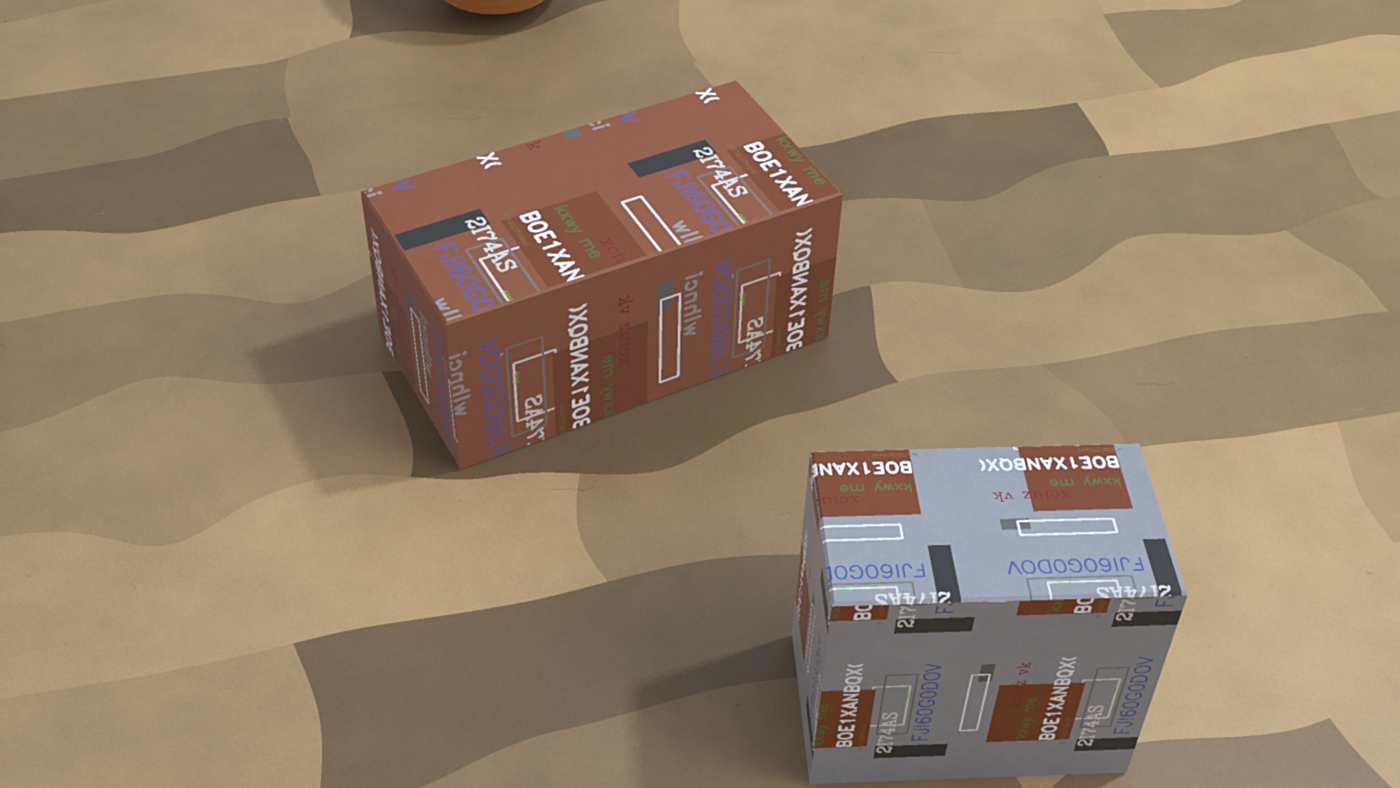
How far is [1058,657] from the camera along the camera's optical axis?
0.46 m

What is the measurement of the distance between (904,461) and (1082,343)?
6.87 inches

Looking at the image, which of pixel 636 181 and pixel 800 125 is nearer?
pixel 636 181

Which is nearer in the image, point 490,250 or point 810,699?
point 810,699

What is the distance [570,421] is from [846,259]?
0.13 metres

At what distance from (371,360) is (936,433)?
0.19 m

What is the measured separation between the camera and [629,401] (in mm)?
592

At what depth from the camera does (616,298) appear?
55.7cm

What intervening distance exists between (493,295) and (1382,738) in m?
0.29

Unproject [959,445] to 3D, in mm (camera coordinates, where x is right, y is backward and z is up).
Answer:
(85, -587, -17)

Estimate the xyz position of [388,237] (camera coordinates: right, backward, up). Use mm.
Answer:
(-97, -558, 49)

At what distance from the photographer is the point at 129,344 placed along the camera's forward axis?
611 mm

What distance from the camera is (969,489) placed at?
46.5 cm

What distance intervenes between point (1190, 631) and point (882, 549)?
135 mm

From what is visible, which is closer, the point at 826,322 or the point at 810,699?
the point at 810,699

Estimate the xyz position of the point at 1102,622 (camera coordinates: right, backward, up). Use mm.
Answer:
(101, -448, -57)

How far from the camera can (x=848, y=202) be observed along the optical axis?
26.57 inches

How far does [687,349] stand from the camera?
0.59 metres

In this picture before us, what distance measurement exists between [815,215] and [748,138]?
0.129 ft

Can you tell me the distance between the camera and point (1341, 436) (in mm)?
594

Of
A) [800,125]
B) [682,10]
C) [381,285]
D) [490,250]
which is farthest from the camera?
[682,10]

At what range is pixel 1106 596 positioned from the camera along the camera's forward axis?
441 mm

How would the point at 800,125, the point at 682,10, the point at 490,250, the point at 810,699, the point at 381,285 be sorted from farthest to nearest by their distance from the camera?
the point at 682,10 → the point at 800,125 → the point at 381,285 → the point at 490,250 → the point at 810,699
